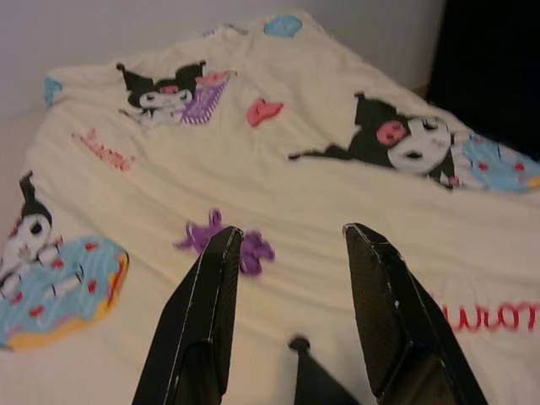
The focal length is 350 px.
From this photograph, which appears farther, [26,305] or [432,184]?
[432,184]

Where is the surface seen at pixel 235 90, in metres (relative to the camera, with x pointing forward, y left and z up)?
(0.703, 0.077, 0.229)

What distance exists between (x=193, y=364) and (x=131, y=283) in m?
0.348

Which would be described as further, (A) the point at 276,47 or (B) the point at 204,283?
(A) the point at 276,47

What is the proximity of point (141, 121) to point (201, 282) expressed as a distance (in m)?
0.636

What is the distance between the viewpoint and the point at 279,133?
58.6cm

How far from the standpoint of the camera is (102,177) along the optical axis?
528 millimetres

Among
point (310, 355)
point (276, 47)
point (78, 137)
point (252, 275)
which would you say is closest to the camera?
point (310, 355)

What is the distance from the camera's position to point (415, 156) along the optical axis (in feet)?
1.569

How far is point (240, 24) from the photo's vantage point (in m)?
0.872

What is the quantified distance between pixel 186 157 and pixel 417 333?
21.05 inches

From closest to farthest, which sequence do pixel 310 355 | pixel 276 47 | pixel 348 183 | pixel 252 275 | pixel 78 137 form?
pixel 310 355, pixel 252 275, pixel 348 183, pixel 78 137, pixel 276 47

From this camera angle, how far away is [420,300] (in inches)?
3.01

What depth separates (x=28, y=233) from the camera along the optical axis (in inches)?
16.92

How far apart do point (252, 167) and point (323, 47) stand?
1.363 ft

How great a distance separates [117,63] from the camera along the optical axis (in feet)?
2.514

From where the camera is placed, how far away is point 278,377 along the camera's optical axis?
307 mm

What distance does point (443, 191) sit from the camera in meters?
0.423

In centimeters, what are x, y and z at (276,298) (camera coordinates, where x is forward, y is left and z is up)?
(35.4, -0.2, -9.6)

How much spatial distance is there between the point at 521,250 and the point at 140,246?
420 mm

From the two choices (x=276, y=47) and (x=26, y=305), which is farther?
(x=276, y=47)

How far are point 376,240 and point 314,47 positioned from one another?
2.568 feet

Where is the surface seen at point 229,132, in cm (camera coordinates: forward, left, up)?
(60.8, 7.8, 12.5)
